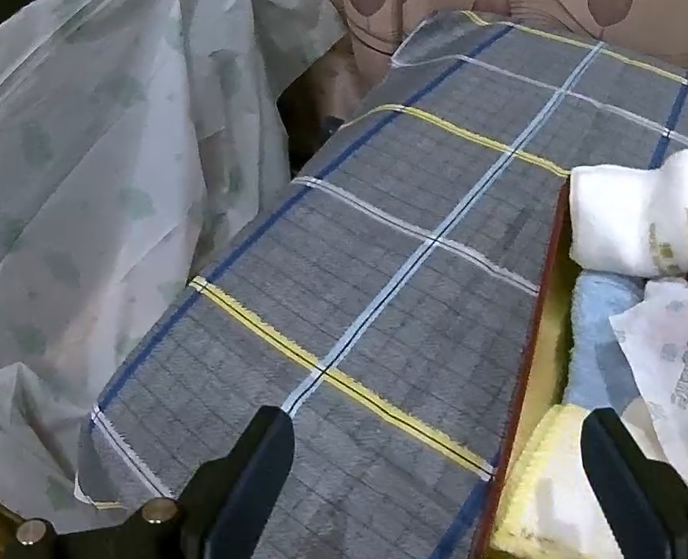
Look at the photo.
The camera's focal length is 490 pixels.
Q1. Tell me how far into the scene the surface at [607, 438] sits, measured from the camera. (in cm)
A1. 9.0 cm

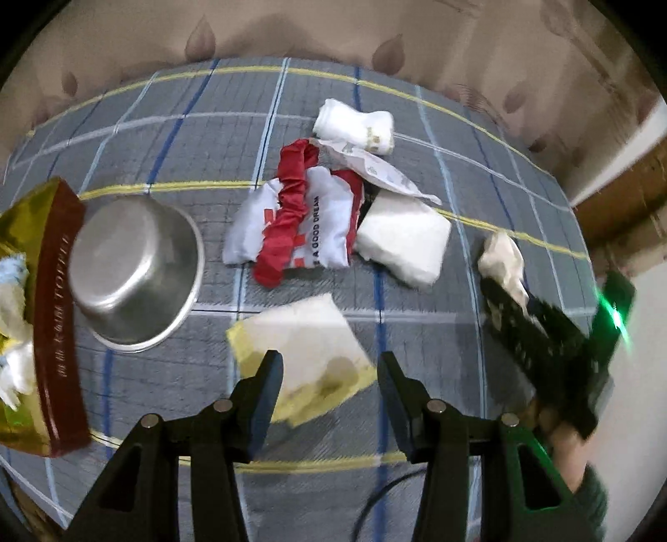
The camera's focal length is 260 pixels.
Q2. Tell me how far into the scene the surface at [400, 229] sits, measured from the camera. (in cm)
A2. 18.4 cm

